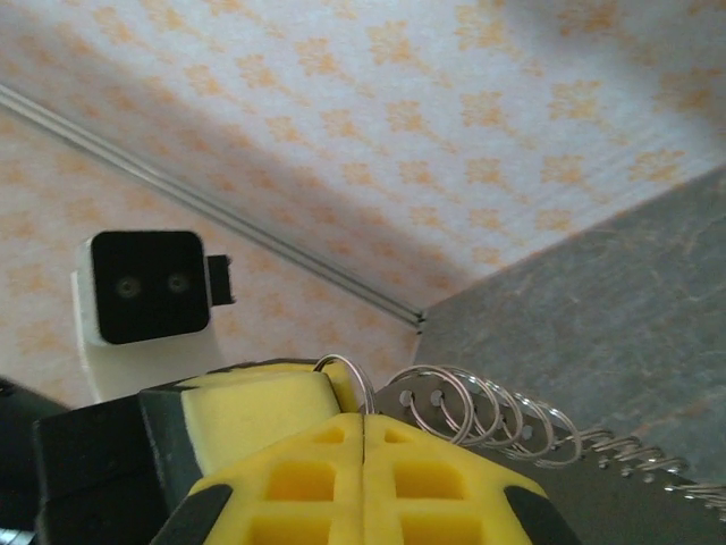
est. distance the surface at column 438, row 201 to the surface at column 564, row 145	19.7 cm
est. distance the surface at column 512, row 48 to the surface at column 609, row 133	14.3 cm
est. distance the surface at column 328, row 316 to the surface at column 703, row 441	65.2 cm
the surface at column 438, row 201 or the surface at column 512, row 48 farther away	the surface at column 438, row 201
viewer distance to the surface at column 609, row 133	46.9 cm
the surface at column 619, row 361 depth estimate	44.5 cm
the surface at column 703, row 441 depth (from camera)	34.4 cm
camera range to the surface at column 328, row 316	89.8 cm
